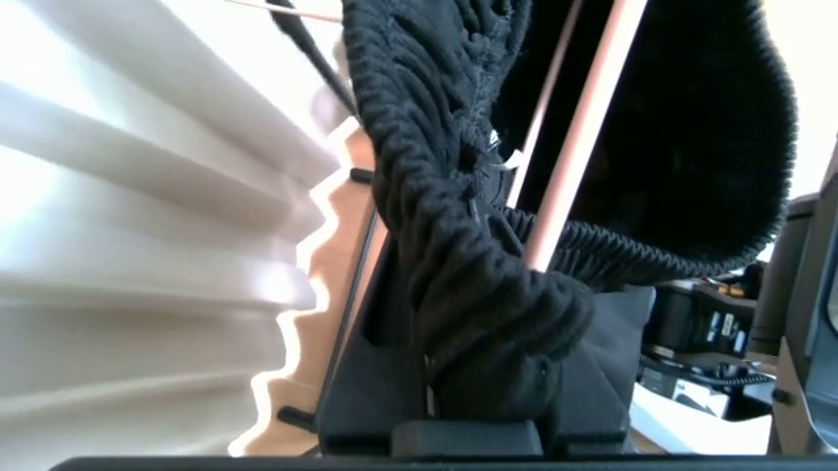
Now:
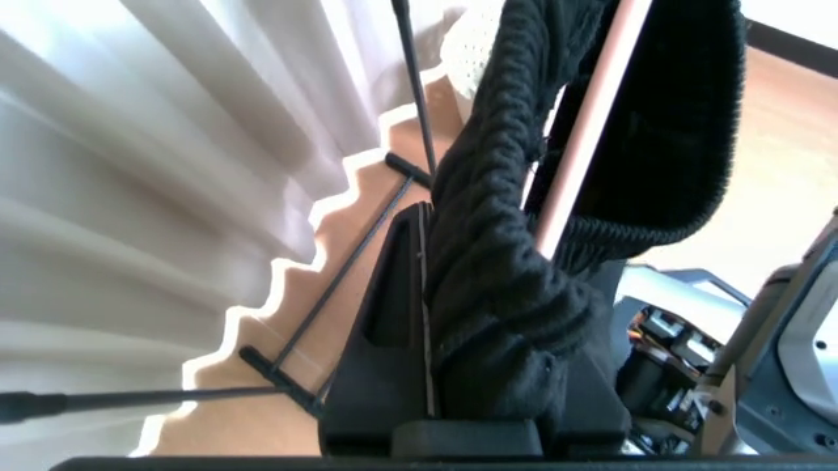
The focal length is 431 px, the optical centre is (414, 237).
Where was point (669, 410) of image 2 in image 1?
[711, 339]
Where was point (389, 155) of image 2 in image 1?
[353, 170]
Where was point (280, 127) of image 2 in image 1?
[233, 194]
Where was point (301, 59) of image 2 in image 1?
[228, 119]
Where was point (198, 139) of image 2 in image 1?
[154, 243]
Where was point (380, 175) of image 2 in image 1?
[351, 194]
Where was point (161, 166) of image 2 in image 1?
[127, 288]
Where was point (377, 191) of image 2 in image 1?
[355, 210]
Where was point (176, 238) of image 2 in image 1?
[172, 344]
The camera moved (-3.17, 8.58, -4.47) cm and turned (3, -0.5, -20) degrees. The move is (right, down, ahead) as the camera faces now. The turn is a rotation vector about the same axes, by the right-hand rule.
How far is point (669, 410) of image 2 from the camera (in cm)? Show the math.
Same point in image 1: (711, 339)
Lens distortion: small
With the camera's turn undone = (711, 339) rotated by (-3, 0.5, 20) degrees = (664, 463)
Disparity in y = 463 − 410 = 53 px
Pixels from centre = 463 − 237 = 226 px
Depth = (focal length × move down − pixels from centre × move ahead) ÷ disparity = (431 × 8.58 − 226 × (-4.47)) ÷ 53 = (3697.98 − (-1010.22)) ÷ 53 = 4708.2 ÷ 53 = 88.8 cm
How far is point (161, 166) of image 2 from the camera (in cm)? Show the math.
Same point in image 1: (127, 288)
Lens distortion: small
With the camera's turn undone = (127, 288) rotated by (-3, 0.5, 20) degrees = (128, 210)
Disparity in y = 210 − 166 = 44 px
Pixels from centre = 210 − 237 = -27 px
Depth = (focal length × move down − pixels from centre × move ahead) ÷ disparity = (431 × 8.58 − (-27) × (-4.47)) ÷ 44 = (3697.98 − 120.69) ÷ 44 = 3577.29 ÷ 44 = 81.3 cm
